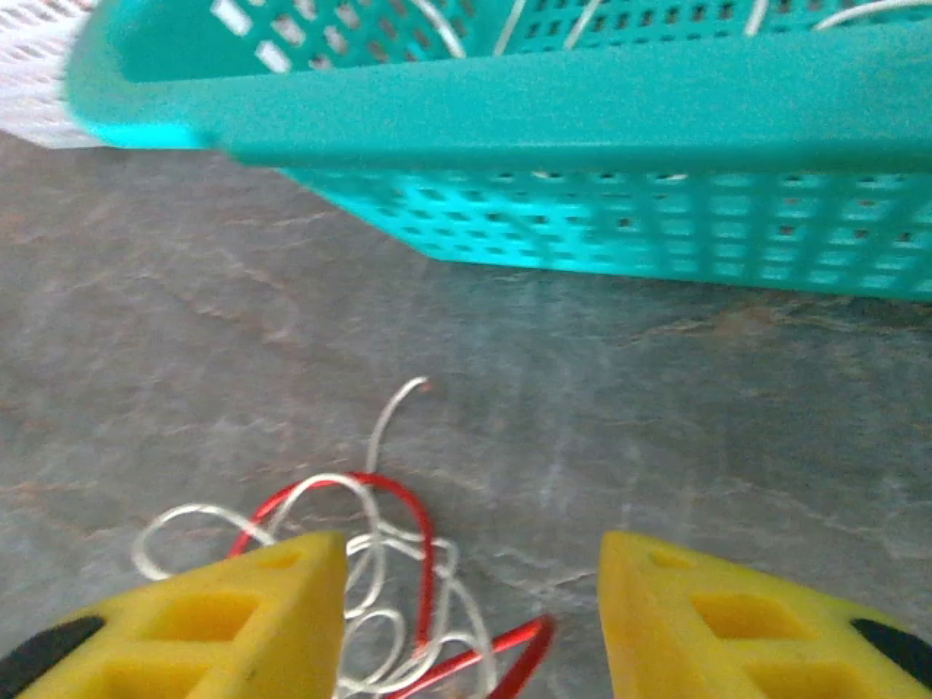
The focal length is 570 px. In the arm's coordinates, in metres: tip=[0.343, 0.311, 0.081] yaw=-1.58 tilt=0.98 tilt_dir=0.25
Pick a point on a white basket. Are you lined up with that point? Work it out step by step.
White basket: at (40, 29)
Spot straight below the gripper: (559, 586)
Error right in the image: about -0.133 m
Error up in the image: about 0.161 m
Image right, in the arm's axes = (cos(yaw), sin(yaw)) = (cos(-1.58), sin(-1.58)) = (-0.009, -1.000)
Image up, in the arm's axes = (-sin(yaw), cos(yaw)) = (1.000, -0.009)
Move = error right * image right + error up * image up = -0.133 * (-0.009, -1.000) + 0.161 * (1.000, -0.009) = (0.162, 0.132) m
Goal = tip + move = (0.343, 0.311) + (0.162, 0.132) = (0.505, 0.443) m
Length of the move = sqrt(0.162^2 + 0.132^2) = 0.209 m
Lined up (within 0.02 m)? 0.209 >= 0.02, so no
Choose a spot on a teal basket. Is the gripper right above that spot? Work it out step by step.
Teal basket: at (677, 146)
Spot straight below the gripper: (559, 586)
Error right in the image: about 0.040 m
Error up in the image: about 0.035 m
Image right, in the arm's axes = (cos(yaw), sin(yaw)) = (cos(-1.58), sin(-1.58)) = (-0.009, -1.000)
Image up, in the arm's axes = (-sin(yaw), cos(yaw)) = (1.000, -0.009)
Move = error right * image right + error up * image up = 0.040 * (-0.009, -1.000) + 0.035 * (1.000, -0.009) = (0.035, -0.040) m
Goal = tip + move = (0.343, 0.311) + (0.035, -0.040) = (0.378, 0.271) m
Length of the move = sqrt(0.035^2 + (-0.040)^2) = 0.053 m
Lined up (within 0.02 m)? 0.053 >= 0.02, so no
